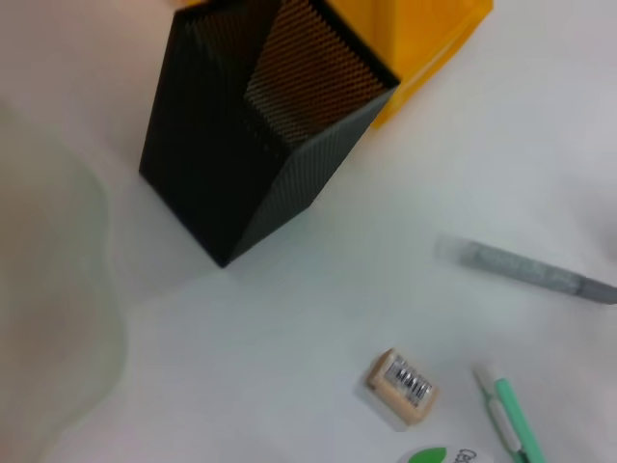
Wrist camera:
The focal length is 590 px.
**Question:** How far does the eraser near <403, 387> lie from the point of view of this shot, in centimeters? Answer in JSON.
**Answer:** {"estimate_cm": 29.8}

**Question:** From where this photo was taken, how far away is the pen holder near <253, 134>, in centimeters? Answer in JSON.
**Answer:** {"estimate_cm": 22.8}

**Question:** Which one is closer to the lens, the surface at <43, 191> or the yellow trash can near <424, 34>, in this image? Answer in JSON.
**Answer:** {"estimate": "surface at <43, 191>"}

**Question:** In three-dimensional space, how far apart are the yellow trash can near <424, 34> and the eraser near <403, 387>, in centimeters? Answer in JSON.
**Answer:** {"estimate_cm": 24.3}

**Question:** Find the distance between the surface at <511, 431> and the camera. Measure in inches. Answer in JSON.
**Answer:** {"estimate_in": 12.6}

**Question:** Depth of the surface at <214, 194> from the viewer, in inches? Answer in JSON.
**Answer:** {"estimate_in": 10.7}

